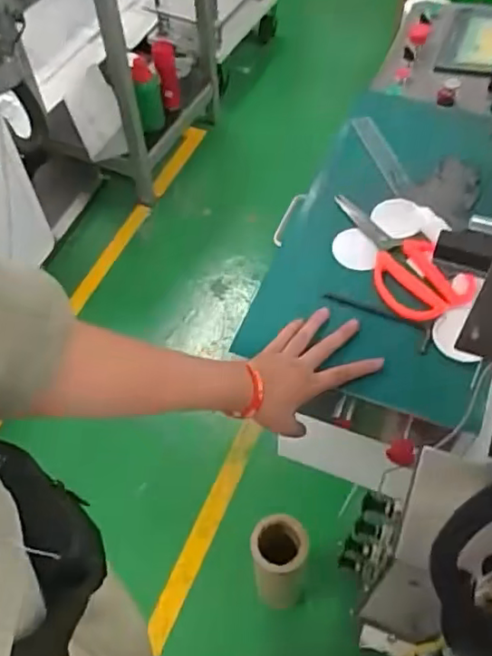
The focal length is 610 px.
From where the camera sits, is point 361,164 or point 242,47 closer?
point 361,164

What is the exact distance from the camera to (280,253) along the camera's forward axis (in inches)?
30.72

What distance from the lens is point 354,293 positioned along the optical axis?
28.00 inches

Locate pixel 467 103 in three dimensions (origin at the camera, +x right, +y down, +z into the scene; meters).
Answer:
(0.333, -0.336, 0.901)

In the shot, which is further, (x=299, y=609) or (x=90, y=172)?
(x=90, y=172)

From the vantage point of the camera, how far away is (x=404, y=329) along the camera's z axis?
2.245 ft

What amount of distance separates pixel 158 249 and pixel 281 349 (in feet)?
4.300

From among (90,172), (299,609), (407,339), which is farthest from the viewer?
(90,172)

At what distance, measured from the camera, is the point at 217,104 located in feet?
7.464

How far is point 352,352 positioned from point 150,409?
25.6 centimetres

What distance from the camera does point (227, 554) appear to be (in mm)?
1379

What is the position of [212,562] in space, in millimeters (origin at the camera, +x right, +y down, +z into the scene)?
(-76, 533, 1379)

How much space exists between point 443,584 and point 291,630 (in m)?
0.969

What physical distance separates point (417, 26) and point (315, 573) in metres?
1.092

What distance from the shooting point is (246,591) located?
1343mm

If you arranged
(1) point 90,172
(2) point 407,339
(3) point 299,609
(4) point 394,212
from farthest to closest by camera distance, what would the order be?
(1) point 90,172
(3) point 299,609
(4) point 394,212
(2) point 407,339

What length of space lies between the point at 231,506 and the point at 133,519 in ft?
0.725

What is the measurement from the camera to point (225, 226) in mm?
1836

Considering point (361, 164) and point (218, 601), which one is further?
point (218, 601)

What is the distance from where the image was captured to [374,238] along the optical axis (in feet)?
2.470

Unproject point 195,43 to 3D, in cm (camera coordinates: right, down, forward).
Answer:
(-15.7, -88.6, 189.0)

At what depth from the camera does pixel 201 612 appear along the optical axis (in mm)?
1348

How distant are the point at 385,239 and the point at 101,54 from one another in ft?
4.917
